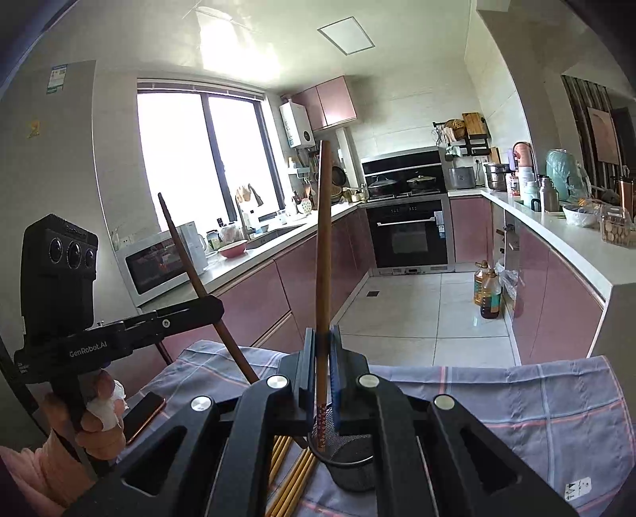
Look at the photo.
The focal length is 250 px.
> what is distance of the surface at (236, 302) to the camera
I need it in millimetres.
1019 millimetres
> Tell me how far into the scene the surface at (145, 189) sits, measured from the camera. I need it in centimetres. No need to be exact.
108 centimetres
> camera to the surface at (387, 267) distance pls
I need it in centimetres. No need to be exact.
245 centimetres
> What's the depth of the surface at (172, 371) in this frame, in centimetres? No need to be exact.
48 centimetres
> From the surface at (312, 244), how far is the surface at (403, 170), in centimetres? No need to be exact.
142 centimetres
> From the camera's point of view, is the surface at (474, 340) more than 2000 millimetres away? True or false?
False
